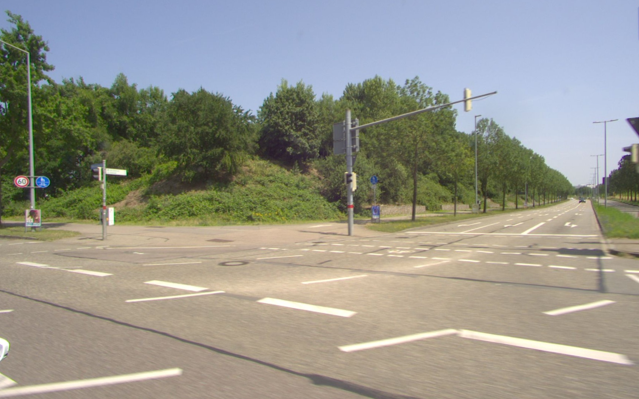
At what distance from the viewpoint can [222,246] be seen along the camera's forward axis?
47.4ft

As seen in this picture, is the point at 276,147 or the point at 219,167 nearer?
the point at 219,167

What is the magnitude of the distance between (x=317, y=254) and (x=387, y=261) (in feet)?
8.05

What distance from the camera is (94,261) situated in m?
10.4

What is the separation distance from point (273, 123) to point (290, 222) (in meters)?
15.7

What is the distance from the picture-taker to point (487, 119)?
140 ft

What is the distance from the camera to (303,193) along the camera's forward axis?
33.2 metres

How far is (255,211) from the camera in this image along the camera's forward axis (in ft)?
92.2

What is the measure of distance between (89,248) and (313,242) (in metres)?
8.44

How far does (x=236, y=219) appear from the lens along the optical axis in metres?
26.1

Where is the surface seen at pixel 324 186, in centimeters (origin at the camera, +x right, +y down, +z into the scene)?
(50, -130, 3678)

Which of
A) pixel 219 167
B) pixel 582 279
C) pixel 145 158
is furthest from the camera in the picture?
pixel 145 158

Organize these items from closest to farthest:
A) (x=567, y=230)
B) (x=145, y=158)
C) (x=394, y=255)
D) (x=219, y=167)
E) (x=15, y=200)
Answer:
1. (x=394, y=255)
2. (x=567, y=230)
3. (x=219, y=167)
4. (x=145, y=158)
5. (x=15, y=200)

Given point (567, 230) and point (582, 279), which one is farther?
point (567, 230)

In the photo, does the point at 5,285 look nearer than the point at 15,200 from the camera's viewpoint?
Yes

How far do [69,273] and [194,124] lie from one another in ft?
76.2

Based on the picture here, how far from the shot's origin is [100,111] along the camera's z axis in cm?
3789

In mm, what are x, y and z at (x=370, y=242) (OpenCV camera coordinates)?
(2090, 1690, 14907)

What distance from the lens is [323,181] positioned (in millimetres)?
38942

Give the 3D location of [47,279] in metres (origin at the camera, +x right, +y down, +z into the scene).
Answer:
(-5.58, 1.58, 7.75)

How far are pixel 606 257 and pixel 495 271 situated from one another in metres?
4.10

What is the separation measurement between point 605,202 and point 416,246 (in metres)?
41.0

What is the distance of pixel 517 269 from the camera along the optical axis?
8082 mm
